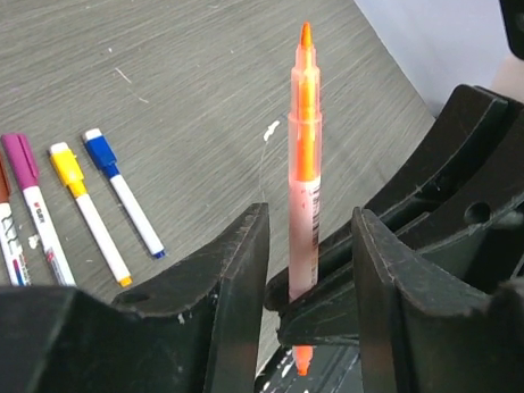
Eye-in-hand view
- To tow the orange pen at (306,117) over to the yellow pen cap at (63,157), which way should the robot drag it, left or right? Answer in JSON.
- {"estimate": "left"}
- Is the x-value of the orange pen at (306,117) larger than that of the yellow pen cap at (63,157) in the image? Answer in JSON.
- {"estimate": "yes"}
- If the camera focused exactly on the yellow pen cap at (63,157), would the orange pen at (306,117) be blurred because it lies behind the focus or in front of the focus? Answer in JSON.
- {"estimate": "in front of the focus"}
